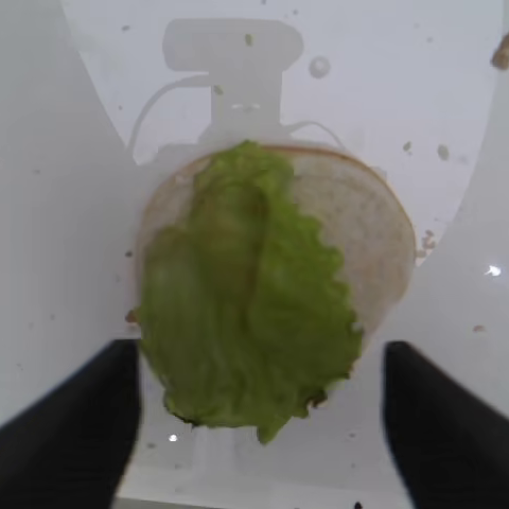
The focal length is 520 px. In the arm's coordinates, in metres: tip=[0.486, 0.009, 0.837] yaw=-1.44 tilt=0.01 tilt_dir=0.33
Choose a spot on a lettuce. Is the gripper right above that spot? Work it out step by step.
Lettuce: at (244, 308)
Going straight down, the gripper lands at: (261, 353)
Offset right in the picture ≈ -0.004 m
Offset up in the picture ≈ 0.013 m
Picture right, in the arm's axes = (cos(yaw), sin(yaw)) = (cos(-1.44), sin(-1.44)) = (0.130, -0.991)
Picture up, in the arm's axes = (-sin(yaw), cos(yaw)) = (0.991, 0.130)
Move = offset right × picture right + offset up × picture up = -0.004 × (0.130, -0.991) + 0.013 × (0.991, 0.130) = (0.012, 0.006) m
Target = tip + move = (0.486, 0.009) + (0.012, 0.006) = (0.498, 0.015) m
Distance to move = √(0.012² + 0.006²) = 0.013 m
Lined up (within 0.02 m)? 0.013 < 0.02, so yes
